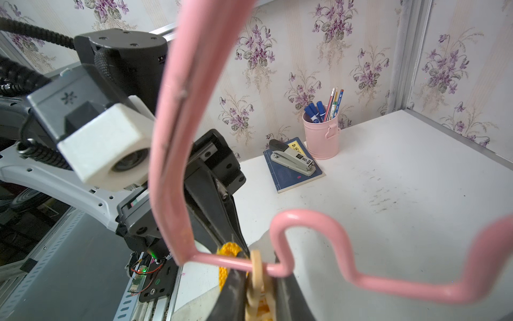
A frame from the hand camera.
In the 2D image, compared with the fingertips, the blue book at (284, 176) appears higher.
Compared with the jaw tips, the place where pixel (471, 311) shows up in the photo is lower.
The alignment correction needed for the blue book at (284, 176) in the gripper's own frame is 7 centimetres to the right and 18 centimetres down.
